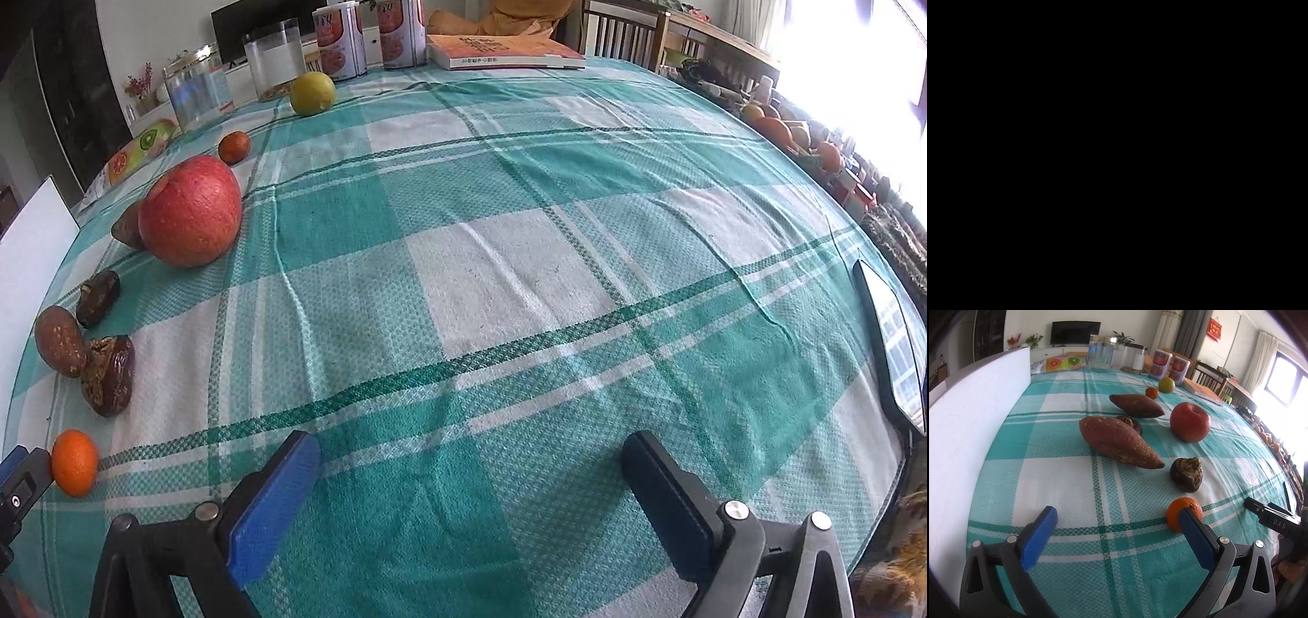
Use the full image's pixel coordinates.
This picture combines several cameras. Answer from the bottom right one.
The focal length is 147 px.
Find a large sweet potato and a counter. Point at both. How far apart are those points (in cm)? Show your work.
Large sweet potato: at (1118, 441), depth ≈ 13.7 cm
Counter: at (1071, 476), depth ≈ 13.8 cm
Gap across the image ≈ 5.6 cm
Depth gap = 13.8 - 13.7 = 0.1 cm
Total distance = √(gap across the image² + depth gap²) = √(5.6² + 0.1²) = 5.6 cm
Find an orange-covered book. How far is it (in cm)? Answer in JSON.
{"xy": [1204, 392], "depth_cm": 47.3}
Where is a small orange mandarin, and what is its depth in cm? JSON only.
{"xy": [1175, 514], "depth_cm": 11.6}
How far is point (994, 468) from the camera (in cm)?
12.1
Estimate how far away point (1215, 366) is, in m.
1.721
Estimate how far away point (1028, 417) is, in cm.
18.4
